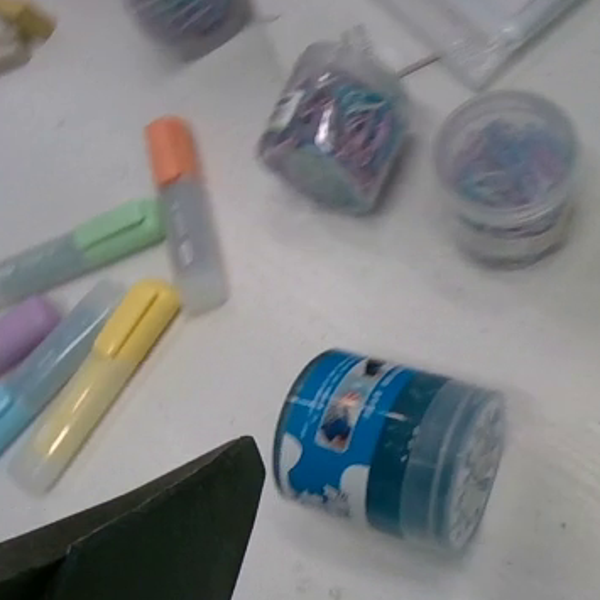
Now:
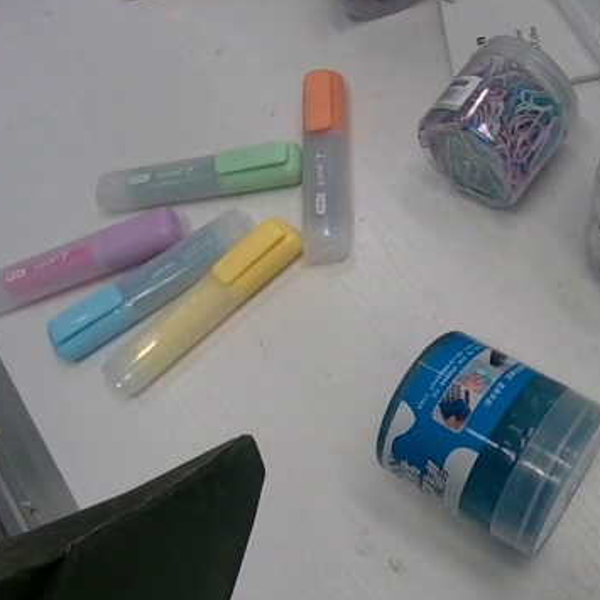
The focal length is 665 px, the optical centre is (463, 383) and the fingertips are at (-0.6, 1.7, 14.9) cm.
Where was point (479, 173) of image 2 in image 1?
[331, 185]
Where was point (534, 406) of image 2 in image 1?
[418, 405]
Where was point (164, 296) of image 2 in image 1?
[54, 384]
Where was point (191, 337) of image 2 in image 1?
[91, 418]
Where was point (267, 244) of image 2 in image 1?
[142, 306]
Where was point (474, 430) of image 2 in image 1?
[359, 445]
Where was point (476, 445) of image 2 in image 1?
[365, 459]
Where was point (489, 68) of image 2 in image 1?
[309, 79]
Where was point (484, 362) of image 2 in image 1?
[358, 374]
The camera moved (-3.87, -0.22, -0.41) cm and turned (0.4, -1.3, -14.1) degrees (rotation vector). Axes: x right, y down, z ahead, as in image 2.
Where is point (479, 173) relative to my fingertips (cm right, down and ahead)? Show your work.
Match in image 1: (331, 185)
Lens distortion: small
With the camera's turn undone = (331, 185) rotated by (-0.4, 1.3, 14.1) degrees = (398, 166)
Parallax in x = 398 − 479 = -81 px
Pixels from centre = 398 − 463 = -65 px
Depth = (focal length × move right − pixels from centre × move ahead) ÷ parallax = (665 × (-3.87) − (-65) × (-0.41)) ÷ (-81) = (-2573.55 − 26.65) ÷ (-81) = -2600.2 ÷ (-81) = 32.1 cm
Right of the camera = (x − centre x) × depth ÷ focal length = (479 − 463) × 32.1 ÷ 665 = 0.8 cm
Down from the camera = (y − centre y) × depth ÷ focal length = (173 − 383) × 32.1 ÷ 665 = -10.1 cm
From the fingertips = (right, down, depth) − fingertips = (0.8, -10.1, 32.1) − (-0.6, 1.7, 14.9) = (1.4, -11.8, 17.2) cm
Is that point where the fingertips would close? no
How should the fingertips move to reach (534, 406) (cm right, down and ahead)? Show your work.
Match in image 1: (418, 405)
Lens distortion: small
With the camera's turn undone = (418, 405) rotated by (-0.4, 1.3, 14.1) degrees = (428, 400)
Parallax in x = 428 − 534 = -106 px
Pixels from centre = 428 − 463 = -35 px
Depth = (focal length × move right − pixels from centre × move ahead) ÷ parallax = (665 × (-3.87) − (-35) × (-0.41)) ÷ (-106) = (-2573.55 − 14.35) ÷ (-106) = -2587.9 ÷ (-106) = 24.4 cm
Right of the camera = (x − centre x) × depth ÷ focal length = (534 − 463) × 24.4 ÷ 665 = 2.6 cm
Down from the camera = (y − centre y) × depth ÷ focal length = (406 − 383) × 24.4 ÷ 665 = 0.8 cm
From the fingertips = (right, down, depth) − fingertips = (2.6, 0.8, 24.4) − (-0.6, 1.7, 14.9) = (3.2, -0.9, 9.5) cm
Is that point where the fingertips would close? no
